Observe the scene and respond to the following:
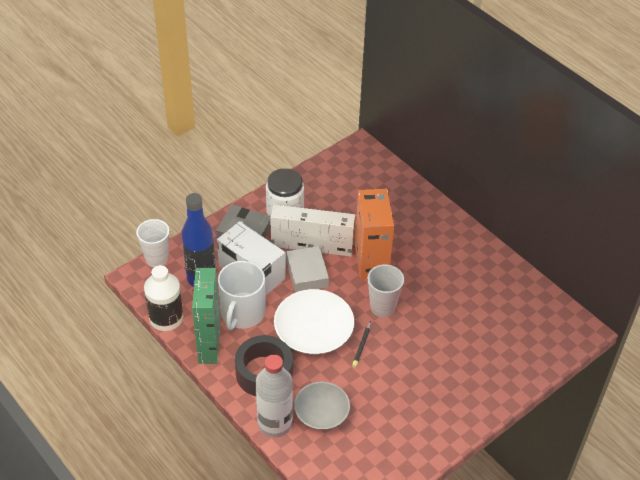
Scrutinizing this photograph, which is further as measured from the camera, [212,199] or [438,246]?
[212,199]

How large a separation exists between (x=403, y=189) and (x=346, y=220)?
0.784ft

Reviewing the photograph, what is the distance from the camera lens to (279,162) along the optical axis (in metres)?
3.47

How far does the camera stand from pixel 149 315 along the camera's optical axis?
209.4 cm

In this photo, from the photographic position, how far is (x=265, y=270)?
6.920ft

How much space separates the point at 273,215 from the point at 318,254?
0.12 m

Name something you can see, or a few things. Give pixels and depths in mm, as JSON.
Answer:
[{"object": "box", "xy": [206, 315], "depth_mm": 1941}, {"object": "mug", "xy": [242, 284], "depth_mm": 2147}]

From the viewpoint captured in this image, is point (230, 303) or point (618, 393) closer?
point (230, 303)

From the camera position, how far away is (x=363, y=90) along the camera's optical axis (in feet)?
7.92

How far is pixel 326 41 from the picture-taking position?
12.713 feet

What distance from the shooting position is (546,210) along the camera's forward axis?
2.11 metres

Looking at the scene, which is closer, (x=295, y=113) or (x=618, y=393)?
(x=618, y=393)

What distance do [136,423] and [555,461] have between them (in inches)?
42.14

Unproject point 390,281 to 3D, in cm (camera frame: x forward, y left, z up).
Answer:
(213.2, -13.9, -8.2)

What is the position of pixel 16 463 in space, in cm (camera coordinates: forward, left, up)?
(197.7, 55.4, -40.8)

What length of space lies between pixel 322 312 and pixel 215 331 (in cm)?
24.3

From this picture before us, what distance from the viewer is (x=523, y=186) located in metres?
2.13

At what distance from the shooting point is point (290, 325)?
2.11 m
